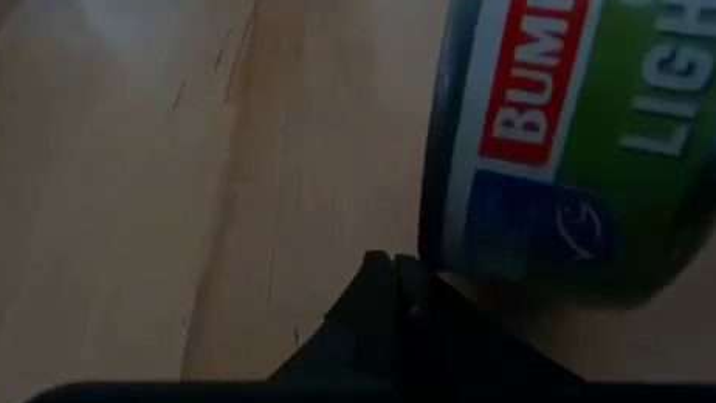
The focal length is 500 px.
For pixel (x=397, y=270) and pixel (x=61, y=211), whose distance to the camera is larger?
Pixel (x=61, y=211)

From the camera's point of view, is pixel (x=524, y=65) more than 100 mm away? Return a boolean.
False

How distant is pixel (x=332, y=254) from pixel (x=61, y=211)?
70 mm

